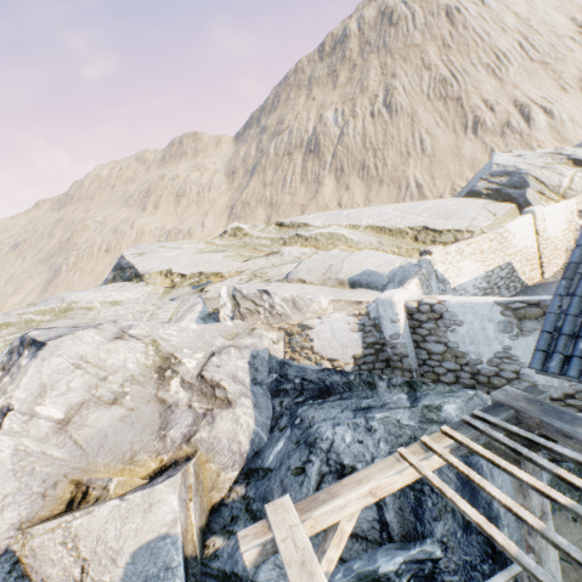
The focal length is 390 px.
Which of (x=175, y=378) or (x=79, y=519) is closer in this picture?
(x=79, y=519)

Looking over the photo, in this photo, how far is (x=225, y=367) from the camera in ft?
29.1

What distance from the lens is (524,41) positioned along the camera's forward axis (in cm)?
5756

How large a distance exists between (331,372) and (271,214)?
56.8 meters

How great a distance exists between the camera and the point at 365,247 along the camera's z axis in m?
19.2

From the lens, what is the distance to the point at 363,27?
263 feet

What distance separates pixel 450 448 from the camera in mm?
3782

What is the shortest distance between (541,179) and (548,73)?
1783 inches

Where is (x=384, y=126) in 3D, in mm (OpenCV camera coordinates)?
(14424, -24829, 59806)

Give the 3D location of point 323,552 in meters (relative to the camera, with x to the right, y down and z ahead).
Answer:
(0.32, 2.52, 3.59)

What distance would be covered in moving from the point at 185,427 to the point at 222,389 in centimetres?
103

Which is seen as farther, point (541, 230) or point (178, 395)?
point (541, 230)

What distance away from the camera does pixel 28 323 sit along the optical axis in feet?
52.3

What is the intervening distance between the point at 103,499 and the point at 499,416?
20.2ft

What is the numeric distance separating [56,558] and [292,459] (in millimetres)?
3775

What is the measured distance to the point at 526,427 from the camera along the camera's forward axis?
402cm

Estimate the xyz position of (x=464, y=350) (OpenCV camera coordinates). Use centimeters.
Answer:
(391, 135, 839)

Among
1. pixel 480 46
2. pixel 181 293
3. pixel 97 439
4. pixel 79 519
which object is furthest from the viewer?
pixel 480 46

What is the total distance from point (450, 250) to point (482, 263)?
195 cm

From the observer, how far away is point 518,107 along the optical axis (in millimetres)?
49797

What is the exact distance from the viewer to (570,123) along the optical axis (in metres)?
45.5

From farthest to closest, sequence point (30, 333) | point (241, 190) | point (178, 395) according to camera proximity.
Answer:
point (241, 190) → point (30, 333) → point (178, 395)

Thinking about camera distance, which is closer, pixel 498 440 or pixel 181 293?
pixel 498 440
